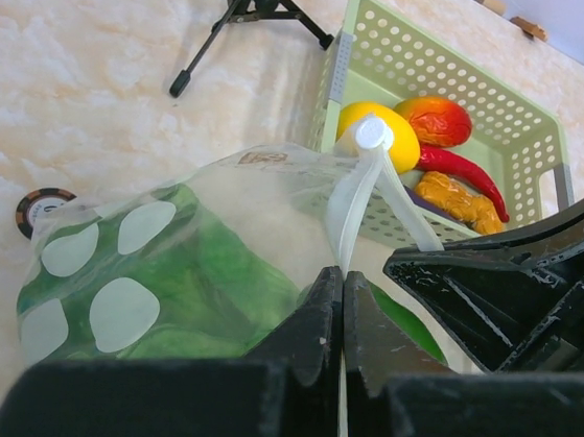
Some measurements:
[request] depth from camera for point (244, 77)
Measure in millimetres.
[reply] approx. 427 millimeters
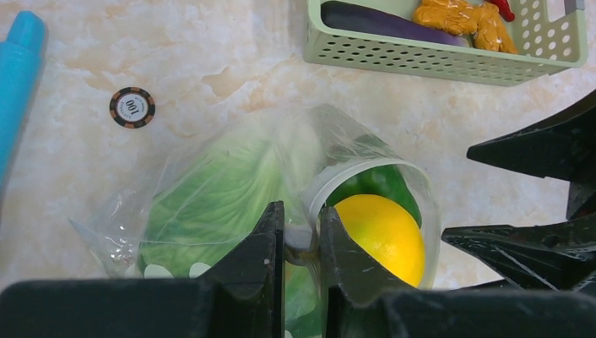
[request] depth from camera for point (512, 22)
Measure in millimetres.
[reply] approx. 451 millimeters
